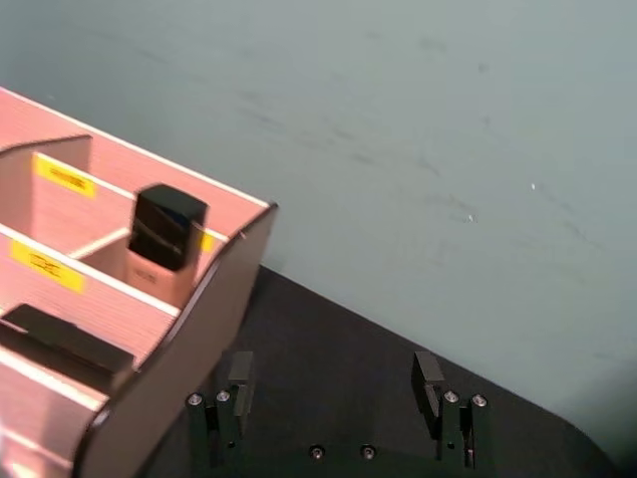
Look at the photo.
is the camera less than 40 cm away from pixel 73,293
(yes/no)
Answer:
yes
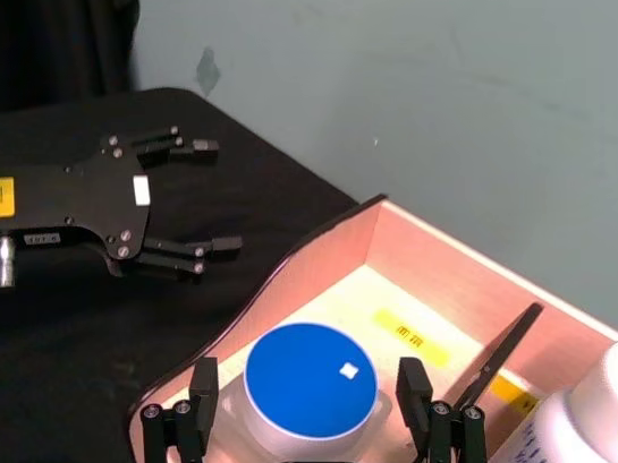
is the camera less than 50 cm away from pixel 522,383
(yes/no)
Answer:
yes
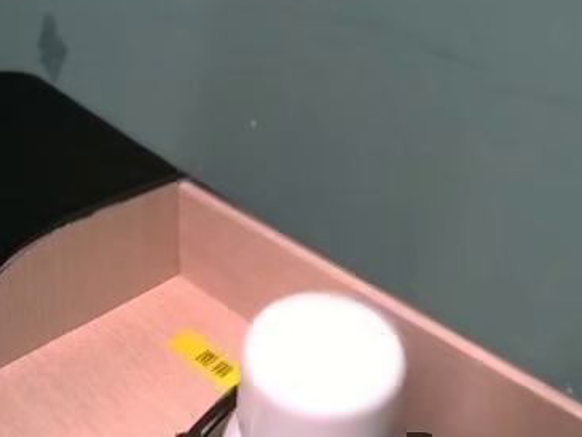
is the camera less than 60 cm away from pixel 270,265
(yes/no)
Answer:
yes
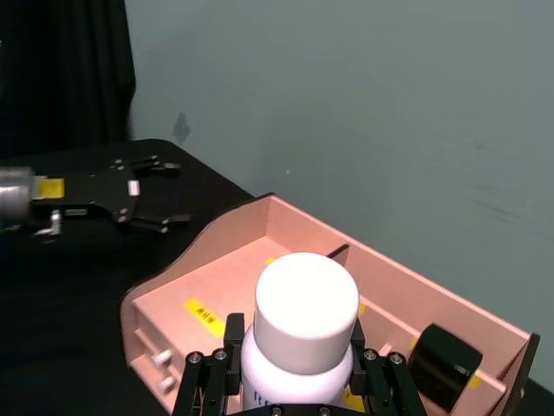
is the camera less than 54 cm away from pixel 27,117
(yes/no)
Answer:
no
